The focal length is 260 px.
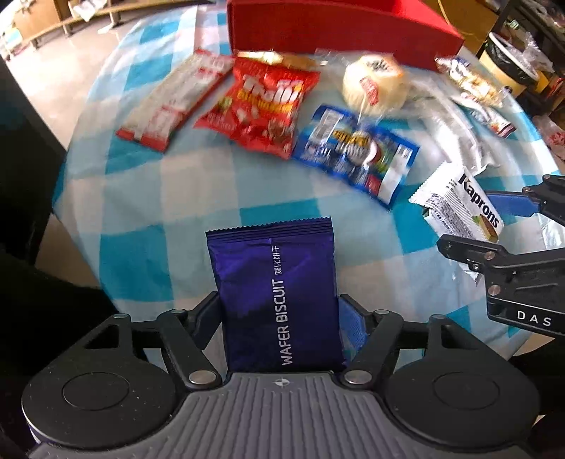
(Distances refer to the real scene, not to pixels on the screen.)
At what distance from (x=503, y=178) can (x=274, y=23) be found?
296 millimetres

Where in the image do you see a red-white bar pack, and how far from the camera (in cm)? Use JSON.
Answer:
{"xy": [173, 102], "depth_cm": 19.6}

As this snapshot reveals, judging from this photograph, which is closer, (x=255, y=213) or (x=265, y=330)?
(x=265, y=330)

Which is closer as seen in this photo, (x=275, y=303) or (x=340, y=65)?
(x=275, y=303)

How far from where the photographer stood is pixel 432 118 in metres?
0.199

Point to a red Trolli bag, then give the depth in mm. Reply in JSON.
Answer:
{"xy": [261, 106], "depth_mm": 189}

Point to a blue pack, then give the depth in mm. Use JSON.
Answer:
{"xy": [357, 152], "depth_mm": 184}

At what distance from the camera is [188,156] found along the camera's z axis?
0.190m

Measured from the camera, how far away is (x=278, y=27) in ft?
0.660

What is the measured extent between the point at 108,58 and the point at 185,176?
257 mm

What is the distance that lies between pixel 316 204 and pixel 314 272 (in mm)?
62

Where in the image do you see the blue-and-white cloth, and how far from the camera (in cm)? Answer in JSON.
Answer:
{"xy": [141, 198], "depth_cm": 18.0}

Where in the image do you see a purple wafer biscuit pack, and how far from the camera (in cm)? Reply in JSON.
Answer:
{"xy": [275, 282], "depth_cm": 14.2}

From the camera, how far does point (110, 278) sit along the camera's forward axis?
15.5 cm

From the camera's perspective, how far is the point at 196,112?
202mm

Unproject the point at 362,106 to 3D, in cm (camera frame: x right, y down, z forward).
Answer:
(6.6, -10.8, 19.0)

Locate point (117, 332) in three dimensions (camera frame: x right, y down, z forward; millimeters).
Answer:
(-58, 33, 76)

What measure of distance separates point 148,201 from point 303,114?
143 millimetres

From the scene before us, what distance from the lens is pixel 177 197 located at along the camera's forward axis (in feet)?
0.597

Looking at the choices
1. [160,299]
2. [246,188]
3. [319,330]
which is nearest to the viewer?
[319,330]

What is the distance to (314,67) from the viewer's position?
7.87 inches

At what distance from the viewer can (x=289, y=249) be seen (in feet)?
0.485
